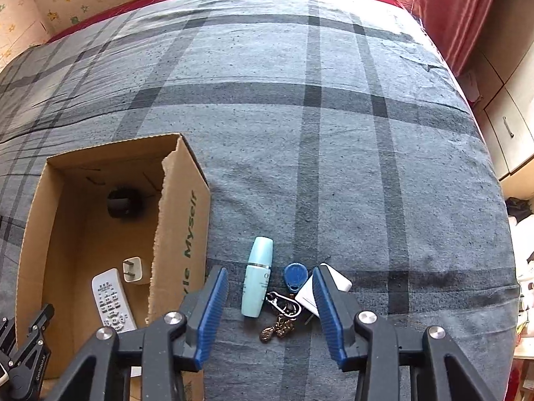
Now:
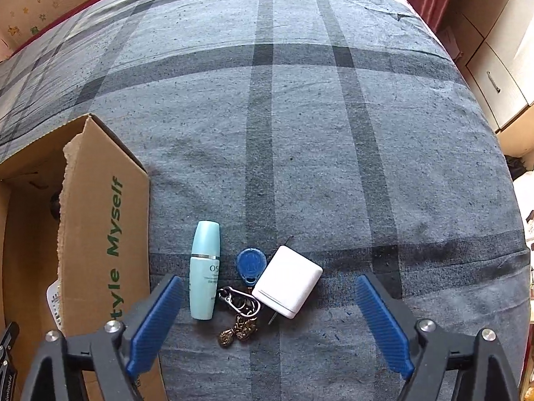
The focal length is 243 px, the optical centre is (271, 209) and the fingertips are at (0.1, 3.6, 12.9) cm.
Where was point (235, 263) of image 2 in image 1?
[282, 274]
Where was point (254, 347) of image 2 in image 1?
[289, 343]
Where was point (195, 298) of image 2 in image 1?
[248, 299]
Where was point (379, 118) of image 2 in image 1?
[404, 166]
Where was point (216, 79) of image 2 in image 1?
[271, 114]
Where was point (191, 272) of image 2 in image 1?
[247, 277]
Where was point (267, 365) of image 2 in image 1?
[298, 359]
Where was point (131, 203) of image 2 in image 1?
[200, 214]
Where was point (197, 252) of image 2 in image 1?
[254, 262]
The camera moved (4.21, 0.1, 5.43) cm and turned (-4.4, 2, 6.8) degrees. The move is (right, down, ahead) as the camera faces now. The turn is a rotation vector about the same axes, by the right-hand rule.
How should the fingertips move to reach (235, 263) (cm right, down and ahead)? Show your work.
Same point in image 1: (282, 274)
Lens distortion: small
With the camera's turn undone = (282, 274) rotated by (4.4, -2, -6.8) degrees = (280, 253)
Disparity in x = 280 − 235 = 45 px
Pixels from centre = 280 − 271 = 9 px
Depth = (focal length × move right − pixels from centre × move ahead) / disparity = (243 × 4.21 − 9 × 5.43) / 45 = (1023.03 − 48.87) / 45 = 974.16 / 45 = 21.6 cm
Right of the camera ≈ -3.3 cm
Down from the camera ≈ 5.0 cm
Offset = (right, down, depth) − fingertips = (-3.3, 5.0, 21.6) − (0.1, 3.6, 12.9) = (-3.4, 1.4, 8.7) cm
If I closed now, would that point be between the fingertips? no
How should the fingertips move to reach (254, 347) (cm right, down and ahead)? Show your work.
Same point in image 1: (289, 343)
Lens distortion: too large to triangulate
Depth ≈ 18.9 cm
Right of the camera ≈ -1.5 cm
Down from the camera ≈ 12.1 cm
Offset = (right, down, depth) − fingertips = (-1.5, 12.1, 18.9) − (0.1, 3.6, 12.9) = (-1.6, 8.5, 6.0) cm
If I closed now, would that point be between the fingertips? no
